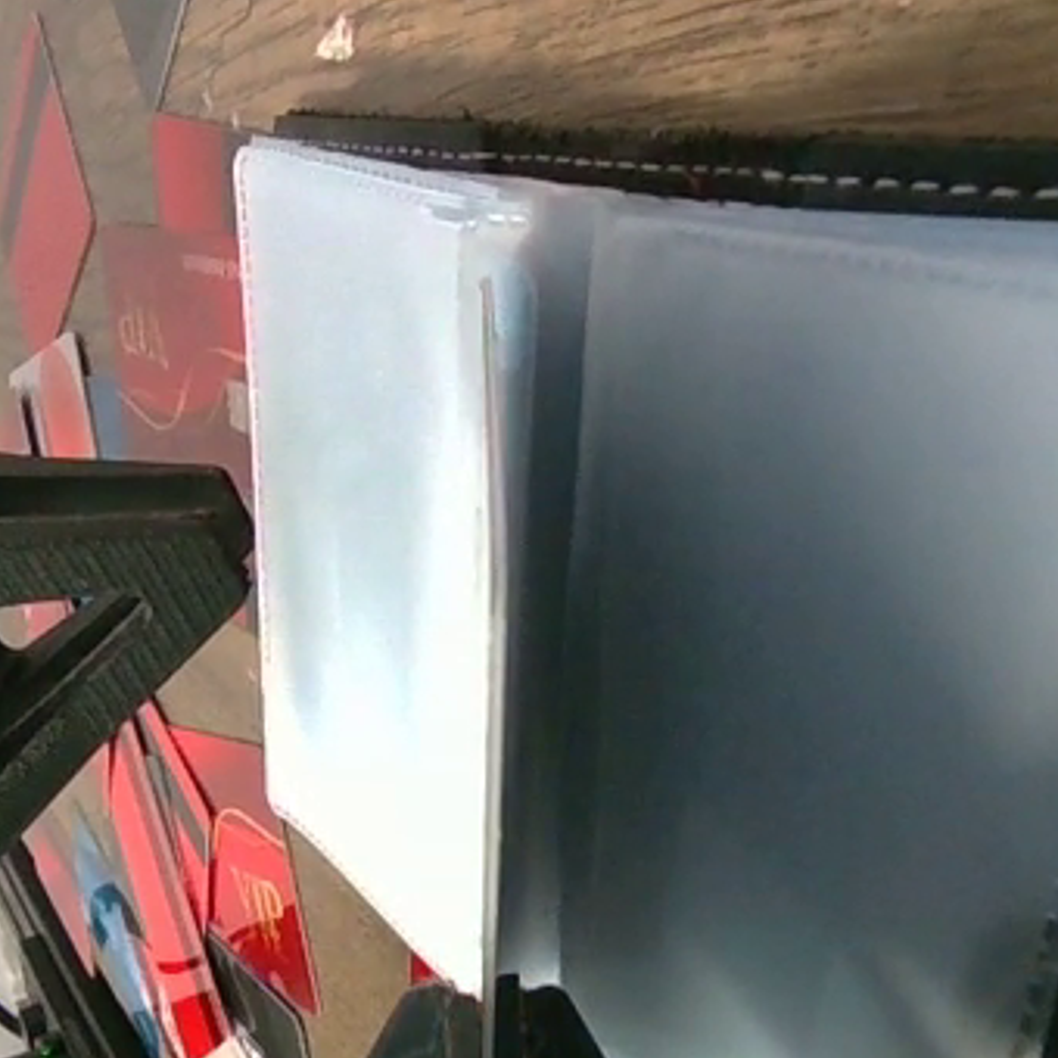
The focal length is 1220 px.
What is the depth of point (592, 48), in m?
0.111
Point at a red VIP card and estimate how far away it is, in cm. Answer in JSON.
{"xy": [45, 197], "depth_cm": 29.0}
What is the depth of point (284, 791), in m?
0.182
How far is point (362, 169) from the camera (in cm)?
12.6
